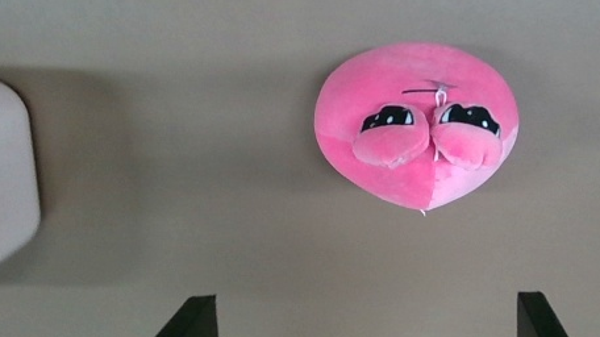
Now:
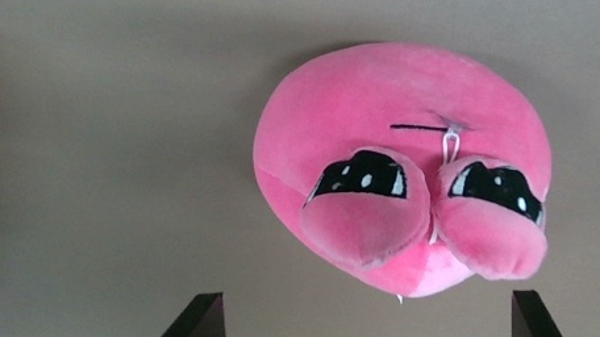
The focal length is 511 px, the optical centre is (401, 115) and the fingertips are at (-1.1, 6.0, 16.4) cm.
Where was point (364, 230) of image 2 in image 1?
[390, 143]
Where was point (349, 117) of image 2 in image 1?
[375, 90]
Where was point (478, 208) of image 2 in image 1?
[457, 127]
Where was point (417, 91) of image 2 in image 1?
[417, 69]
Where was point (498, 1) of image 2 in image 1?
[470, 7]
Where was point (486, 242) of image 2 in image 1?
[463, 146]
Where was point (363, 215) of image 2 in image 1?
[389, 135]
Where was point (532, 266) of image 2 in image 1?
[493, 158]
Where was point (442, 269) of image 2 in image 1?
[446, 178]
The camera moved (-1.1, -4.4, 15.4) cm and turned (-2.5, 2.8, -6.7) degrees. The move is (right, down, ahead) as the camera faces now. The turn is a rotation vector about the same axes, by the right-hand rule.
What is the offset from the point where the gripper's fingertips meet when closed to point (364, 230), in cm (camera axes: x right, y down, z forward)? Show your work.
Match in image 1: (390, 143)
Lens distortion: small
Corrected for the turn = (390, 143) rotated by (2.5, -2.8, 6.7) degrees = (363, 118)
Shift in y = 118 - 230 = -112 px
Pixels from centre = 118 - 115 = 3 px
Depth = (focal length * move down - pixels from centre * move ahead) / shift = (511 * (-4.4) - 3 * 15.4) / (-112) = (-2248.4 - 46.2) / (-112) = -2294.6 / (-112) = 20.5 cm
Right of the camera = (x - centre x) * depth / focal length = (364 - 401) * 20.5 / 511 = -1.5 cm
Down from the camera = (y - centre y) * depth / focal length = (230 - 115) * 20.5 / 511 = 4.6 cm
From the fingertips = (right, down, depth) - fingertips = (-1.5, 4.6, 20.5) - (-1.1, 6.0, 16.4) = (-0.4, -1.4, 4.1) cm
Between the fingers? no
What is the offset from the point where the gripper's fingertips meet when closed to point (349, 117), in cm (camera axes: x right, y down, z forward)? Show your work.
Match in image 1: (375, 90)
Lens distortion: small
Corrected for the turn = (375, 90) rotated by (2.5, -2.8, 6.7) degrees = (354, 63)
Shift in y = 63 - 117 = -54 px
Pixels from centre = 63 - 115 = -52 px
Depth = (focal length * move down - pixels from centre * move ahead) / shift = (511 * (-4.4) - (-52) * 15.4) / (-54) = (-2248.4 - (-800.8)) / (-54) = -1447.6 / (-54) = 26.8 cm
Right of the camera = (x - centre x) * depth / focal length = (349 - 401) * 26.8 / 511 = -2.7 cm
Down from the camera = (y - centre y) * depth / focal length = (117 - 115) * 26.8 / 511 = 0.1 cm
From the fingertips = (right, down, depth) - fingertips = (-2.7, 0.1, 26.8) - (-1.1, 6.0, 16.4) = (-1.6, -5.9, 10.4) cm
Between the fingers? no
